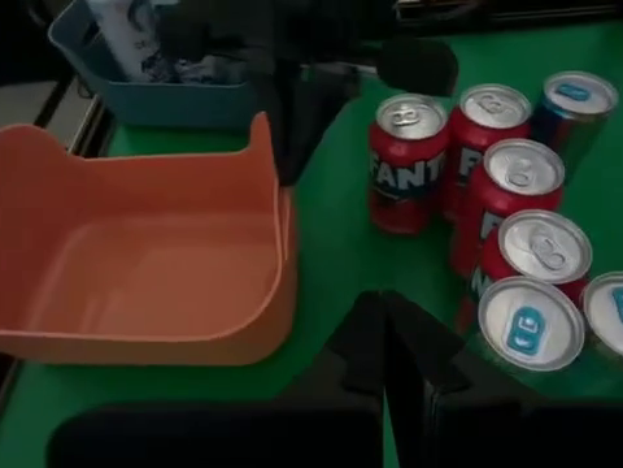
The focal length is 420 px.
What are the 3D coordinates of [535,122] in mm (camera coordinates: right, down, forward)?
(177, -88, 322)

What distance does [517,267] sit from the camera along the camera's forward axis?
239mm

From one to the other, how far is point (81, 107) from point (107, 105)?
179.5 cm

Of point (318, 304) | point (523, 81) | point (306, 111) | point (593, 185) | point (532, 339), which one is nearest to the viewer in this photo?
point (532, 339)

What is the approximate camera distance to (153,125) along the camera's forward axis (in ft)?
1.704

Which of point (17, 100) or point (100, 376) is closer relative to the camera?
point (100, 376)

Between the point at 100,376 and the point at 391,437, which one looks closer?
the point at 391,437

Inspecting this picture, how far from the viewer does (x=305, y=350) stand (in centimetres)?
34.6

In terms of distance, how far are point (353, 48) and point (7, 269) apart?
33.1 cm

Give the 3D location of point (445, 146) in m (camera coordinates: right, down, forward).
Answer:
(0.104, -0.068, 0.320)

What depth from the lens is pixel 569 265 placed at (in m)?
0.235

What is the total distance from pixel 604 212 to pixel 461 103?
0.203 metres

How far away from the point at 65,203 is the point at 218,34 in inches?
9.47

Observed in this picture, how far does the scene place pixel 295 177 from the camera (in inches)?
11.62

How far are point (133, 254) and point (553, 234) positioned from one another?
0.363 m

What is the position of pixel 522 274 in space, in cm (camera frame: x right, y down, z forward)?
(12.2, 2.4, 23.5)

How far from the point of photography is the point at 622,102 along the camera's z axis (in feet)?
1.603

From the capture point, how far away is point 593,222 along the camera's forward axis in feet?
1.282

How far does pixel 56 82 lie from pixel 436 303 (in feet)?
7.986

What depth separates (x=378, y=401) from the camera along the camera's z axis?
5.7 cm

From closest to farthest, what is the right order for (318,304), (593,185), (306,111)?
1. (306,111)
2. (318,304)
3. (593,185)

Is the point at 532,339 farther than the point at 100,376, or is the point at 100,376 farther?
the point at 100,376

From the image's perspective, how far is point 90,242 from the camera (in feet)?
1.412
